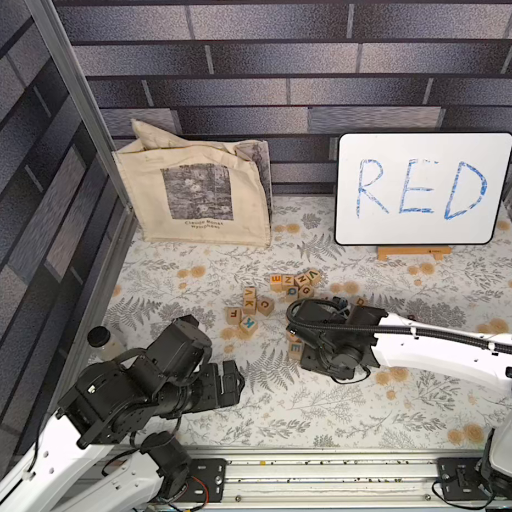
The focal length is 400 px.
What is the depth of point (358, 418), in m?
0.83
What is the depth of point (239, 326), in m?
0.94
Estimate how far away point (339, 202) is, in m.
1.00
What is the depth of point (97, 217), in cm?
109.8
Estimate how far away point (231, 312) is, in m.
0.96
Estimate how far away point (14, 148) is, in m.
0.77
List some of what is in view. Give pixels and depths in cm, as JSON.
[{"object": "beige canvas tote bag", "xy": [177, 188], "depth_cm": 100.8}, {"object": "whiteboard with RED", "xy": [429, 187], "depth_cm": 98.4}, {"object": "wooden whiteboard stand", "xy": [383, 252], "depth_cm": 106.8}]
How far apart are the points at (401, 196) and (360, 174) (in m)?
0.12
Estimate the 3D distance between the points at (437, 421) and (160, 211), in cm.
81.8
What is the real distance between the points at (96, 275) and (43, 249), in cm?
25.8
